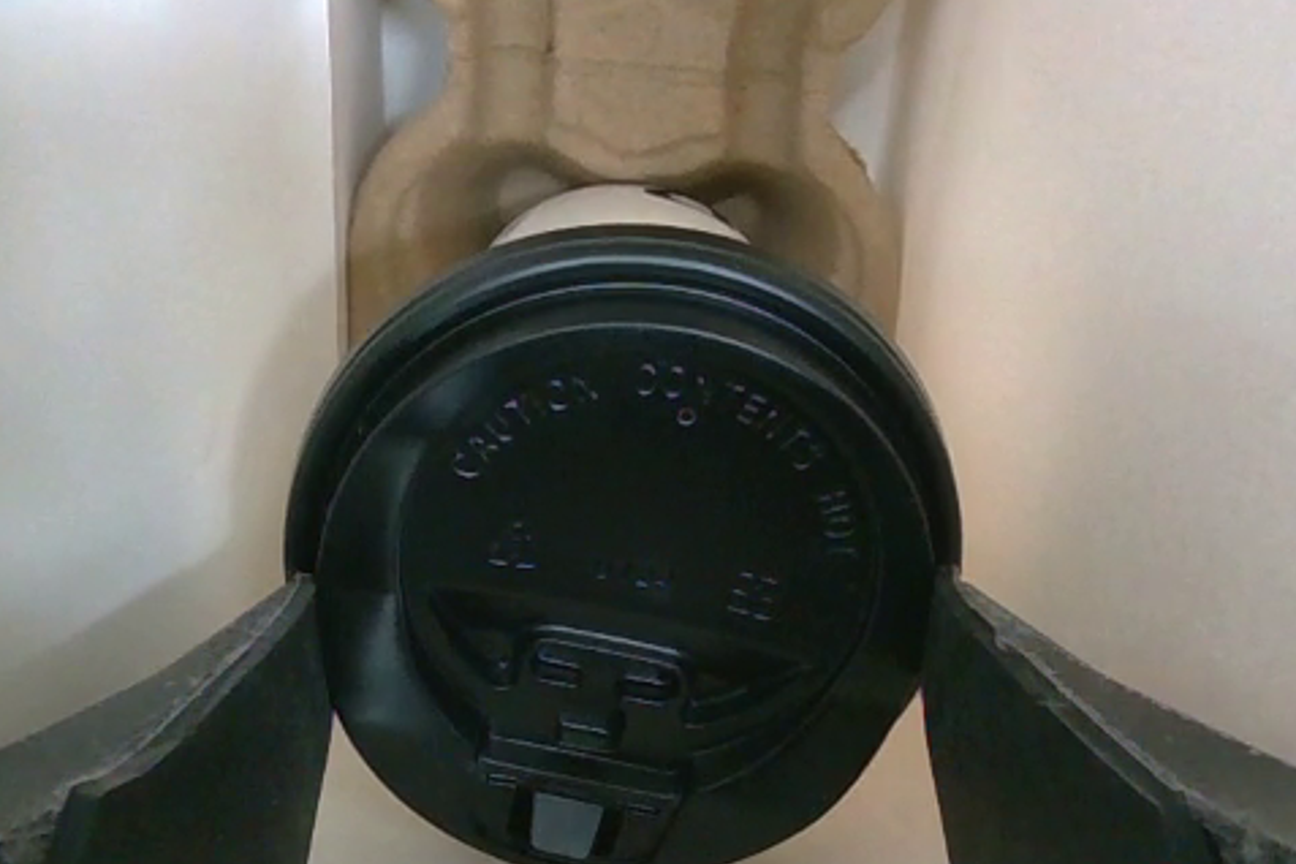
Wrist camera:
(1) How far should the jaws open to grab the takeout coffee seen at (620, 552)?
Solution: Approximately 8 cm.
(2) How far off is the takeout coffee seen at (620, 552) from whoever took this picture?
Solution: Approximately 14 cm.
